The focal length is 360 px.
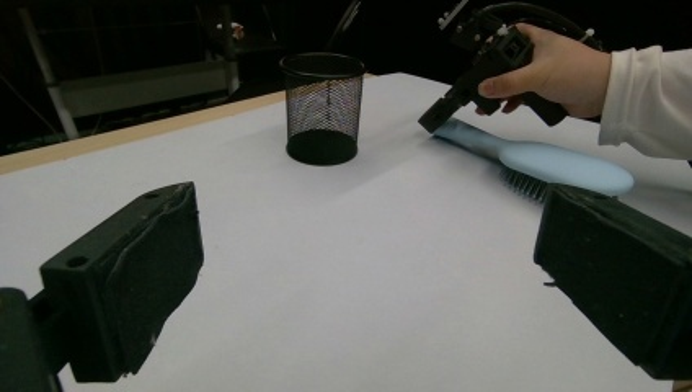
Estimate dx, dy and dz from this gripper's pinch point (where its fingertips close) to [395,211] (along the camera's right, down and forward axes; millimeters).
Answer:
(36, 12, 212)

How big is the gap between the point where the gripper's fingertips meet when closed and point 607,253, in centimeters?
6.0

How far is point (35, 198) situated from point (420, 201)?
348mm

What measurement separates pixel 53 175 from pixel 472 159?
0.444 meters

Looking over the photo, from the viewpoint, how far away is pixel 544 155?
1.149 ft

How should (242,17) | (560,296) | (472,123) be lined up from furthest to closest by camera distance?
(242,17)
(472,123)
(560,296)

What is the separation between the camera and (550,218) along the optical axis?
88 mm

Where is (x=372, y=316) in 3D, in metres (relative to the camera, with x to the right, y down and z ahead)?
(0.017, 0.077, 0.227)

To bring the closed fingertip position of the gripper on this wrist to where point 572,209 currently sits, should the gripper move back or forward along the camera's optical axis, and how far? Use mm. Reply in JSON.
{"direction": "back", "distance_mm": 30}

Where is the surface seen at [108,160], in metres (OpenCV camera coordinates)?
(-0.251, -0.037, 0.372)

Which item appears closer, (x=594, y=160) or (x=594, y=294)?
(x=594, y=294)

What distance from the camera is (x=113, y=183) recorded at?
1.109 ft

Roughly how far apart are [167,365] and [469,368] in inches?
6.61

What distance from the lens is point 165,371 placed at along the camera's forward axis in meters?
0.189

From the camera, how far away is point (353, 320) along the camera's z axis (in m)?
0.223

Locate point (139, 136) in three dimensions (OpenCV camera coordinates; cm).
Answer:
(-27.1, -7.8, 46.3)

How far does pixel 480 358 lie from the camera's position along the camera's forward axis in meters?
0.205

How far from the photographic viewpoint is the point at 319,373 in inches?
7.59

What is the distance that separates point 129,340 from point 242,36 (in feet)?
7.392

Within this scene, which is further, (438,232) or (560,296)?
(438,232)

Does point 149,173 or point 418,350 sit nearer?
point 418,350

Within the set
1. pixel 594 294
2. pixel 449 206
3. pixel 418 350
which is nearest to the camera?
pixel 594 294

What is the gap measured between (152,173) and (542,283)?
0.362 metres

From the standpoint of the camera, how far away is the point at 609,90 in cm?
32.5

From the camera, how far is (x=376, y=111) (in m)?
0.536

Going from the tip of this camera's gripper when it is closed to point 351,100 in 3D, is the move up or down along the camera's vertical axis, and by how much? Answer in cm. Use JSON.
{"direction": "up", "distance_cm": 9.8}

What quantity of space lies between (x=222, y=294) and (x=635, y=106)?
39.0 centimetres
